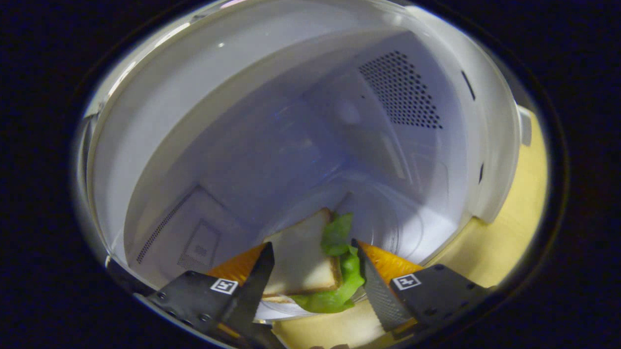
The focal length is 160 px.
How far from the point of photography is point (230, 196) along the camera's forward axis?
0.252 meters

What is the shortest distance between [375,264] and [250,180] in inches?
9.26

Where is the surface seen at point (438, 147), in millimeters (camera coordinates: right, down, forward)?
(85, -21, 76)

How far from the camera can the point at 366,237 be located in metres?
0.145

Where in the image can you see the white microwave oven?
[271, 124]

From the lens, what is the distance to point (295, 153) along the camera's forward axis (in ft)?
0.882

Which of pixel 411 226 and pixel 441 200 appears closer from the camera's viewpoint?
pixel 441 200

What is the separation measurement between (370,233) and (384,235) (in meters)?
0.016

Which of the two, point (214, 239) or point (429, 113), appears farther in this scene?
point (214, 239)

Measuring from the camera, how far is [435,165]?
3.55 inches

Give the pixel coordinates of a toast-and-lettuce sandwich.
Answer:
[310,270]

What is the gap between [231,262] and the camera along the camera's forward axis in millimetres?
84

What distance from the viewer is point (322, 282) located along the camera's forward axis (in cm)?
8.8

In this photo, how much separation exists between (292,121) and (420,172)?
20.8 cm

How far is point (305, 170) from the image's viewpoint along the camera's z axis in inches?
11.03

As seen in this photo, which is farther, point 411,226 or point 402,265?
point 411,226

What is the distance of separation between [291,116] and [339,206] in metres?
0.176

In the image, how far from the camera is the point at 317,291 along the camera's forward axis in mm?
86

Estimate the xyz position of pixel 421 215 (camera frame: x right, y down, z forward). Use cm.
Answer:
(11.4, 4.7, 12.7)
